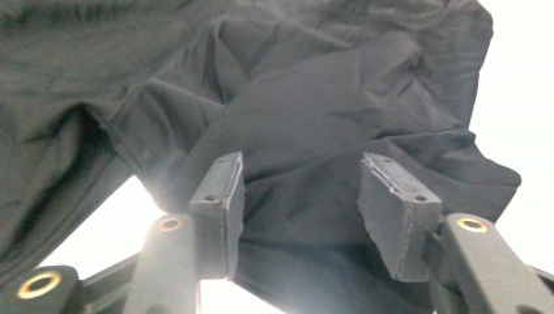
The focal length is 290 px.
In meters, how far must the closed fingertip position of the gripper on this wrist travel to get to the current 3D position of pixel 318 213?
0.020

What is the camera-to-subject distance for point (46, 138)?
0.506 feet

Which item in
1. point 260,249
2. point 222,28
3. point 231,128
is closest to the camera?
point 260,249

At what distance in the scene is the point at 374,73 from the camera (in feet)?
0.602

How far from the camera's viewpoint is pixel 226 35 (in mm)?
198

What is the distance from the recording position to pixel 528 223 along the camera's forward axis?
129 millimetres

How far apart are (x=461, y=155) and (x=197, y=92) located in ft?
0.504

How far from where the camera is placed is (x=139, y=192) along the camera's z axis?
132 millimetres

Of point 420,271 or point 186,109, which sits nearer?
point 420,271

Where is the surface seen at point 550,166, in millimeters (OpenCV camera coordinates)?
(146, 5, 150)

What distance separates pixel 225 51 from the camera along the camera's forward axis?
191 mm

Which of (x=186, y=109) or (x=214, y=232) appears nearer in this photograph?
(x=214, y=232)

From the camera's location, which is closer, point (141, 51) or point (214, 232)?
point (214, 232)

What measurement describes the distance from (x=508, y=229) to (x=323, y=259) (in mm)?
82

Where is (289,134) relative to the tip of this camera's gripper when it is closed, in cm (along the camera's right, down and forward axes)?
(-0.2, -1.9, 4.6)

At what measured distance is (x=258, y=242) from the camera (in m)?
0.113

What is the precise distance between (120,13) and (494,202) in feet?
0.905

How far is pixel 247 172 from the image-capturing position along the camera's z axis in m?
0.137

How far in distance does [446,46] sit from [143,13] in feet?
0.754

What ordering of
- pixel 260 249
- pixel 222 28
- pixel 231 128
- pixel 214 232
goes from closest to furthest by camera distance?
pixel 214 232 → pixel 260 249 → pixel 231 128 → pixel 222 28

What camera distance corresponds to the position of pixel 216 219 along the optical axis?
7.0 centimetres

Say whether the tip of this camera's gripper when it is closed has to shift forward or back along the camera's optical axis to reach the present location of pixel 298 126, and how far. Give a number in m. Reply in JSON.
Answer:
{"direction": "forward", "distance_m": 0.049}

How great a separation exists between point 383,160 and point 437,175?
6.0cm

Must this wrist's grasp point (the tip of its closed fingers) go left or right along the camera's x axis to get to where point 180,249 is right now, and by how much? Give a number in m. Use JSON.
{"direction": "left", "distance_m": 0.029}

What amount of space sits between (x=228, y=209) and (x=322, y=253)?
0.051 meters

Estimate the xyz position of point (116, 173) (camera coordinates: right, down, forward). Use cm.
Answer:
(-7.9, 0.8, 13.9)

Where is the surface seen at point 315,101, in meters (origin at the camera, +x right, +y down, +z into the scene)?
(0.024, -0.033, 0.171)
